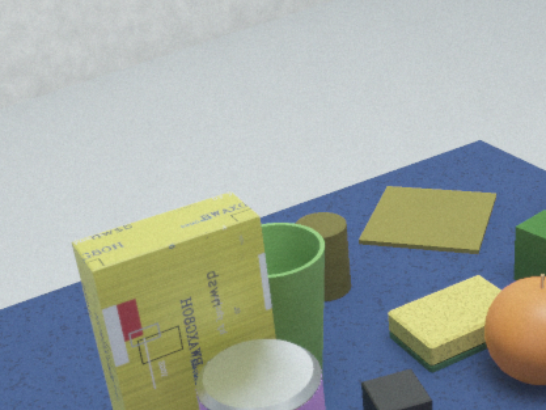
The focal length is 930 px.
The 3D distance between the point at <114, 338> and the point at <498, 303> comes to twenty-seven centimetres.
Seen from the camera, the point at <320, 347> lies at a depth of sixty-three centimetres.
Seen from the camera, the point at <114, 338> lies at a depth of forty-nine centimetres.
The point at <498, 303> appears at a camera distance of sixty-two centimetres.
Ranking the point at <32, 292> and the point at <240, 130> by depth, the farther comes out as the point at <240, 130>.
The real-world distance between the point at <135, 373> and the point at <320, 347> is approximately seventeen centimetres.
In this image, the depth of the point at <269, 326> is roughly fifty-three centimetres.
